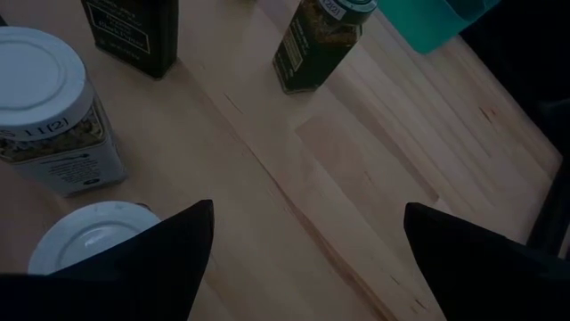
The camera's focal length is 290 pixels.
To reach the white-lidded spice jar at column 58, row 148, which is stationary, would the green-lidded jar at column 323, row 32 move closer to the camera or farther from the camera?
Options: closer | farther
closer
What depth direction, closer to the camera or farther from it, takes the small black box at column 134, row 23 to the white-lidded spice jar at column 58, row 148?
Options: farther | closer
closer
Should the white-lidded spice jar at column 58, row 148 go left or right, in this view, to end up in line with the gripper?
Options: left | right
right
is the small black box at column 134, row 23 on the right or left of the robot hand in this shot?
Options: left | right
left
Which way do you shift the gripper sideways to widen the gap between it and the green-lidded jar at column 323, row 32?
Options: right | left
left
Direction in the image for moving the white-lidded spice jar at column 58, row 148 to the green-lidded jar at column 323, row 32? Answer up or down.
Options: up | down
up
